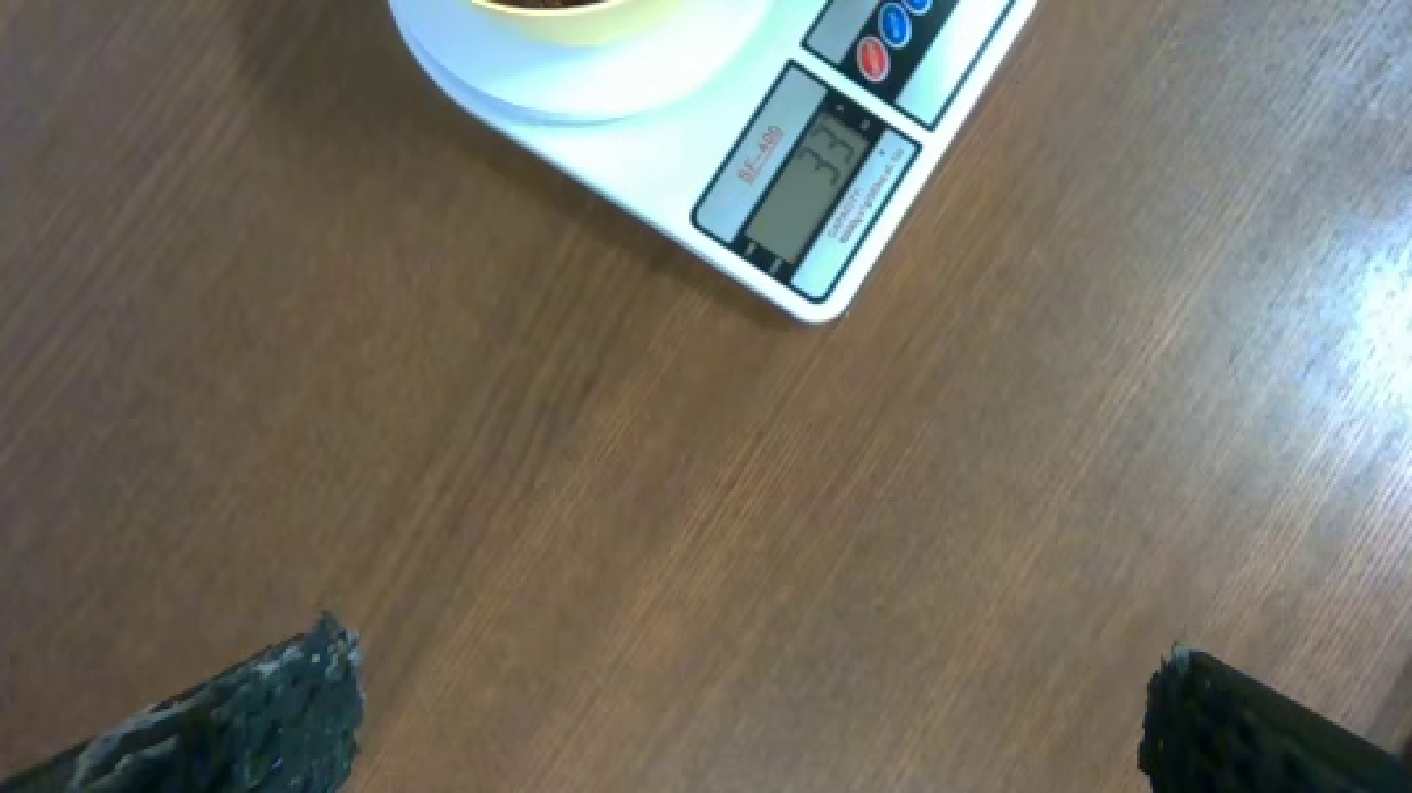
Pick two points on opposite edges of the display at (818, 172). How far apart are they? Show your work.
True size ≈ 5.1 cm
Edges: (770, 250), (848, 125)
Apparent size = sqrt((848 - 770)^2 + (250 - 125)^2) = 147 px
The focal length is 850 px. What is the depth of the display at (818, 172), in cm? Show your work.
Distance = focal length * true size / apparent size = 850 * 5.1 / 147 = 29.5 cm
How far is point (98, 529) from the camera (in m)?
0.312
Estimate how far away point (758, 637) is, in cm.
30.2
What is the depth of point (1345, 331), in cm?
30.3
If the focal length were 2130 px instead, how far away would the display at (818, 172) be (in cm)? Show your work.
Distance = focal length * true size / apparent size = 2130 * 5.1 / 147 = 73.9 cm
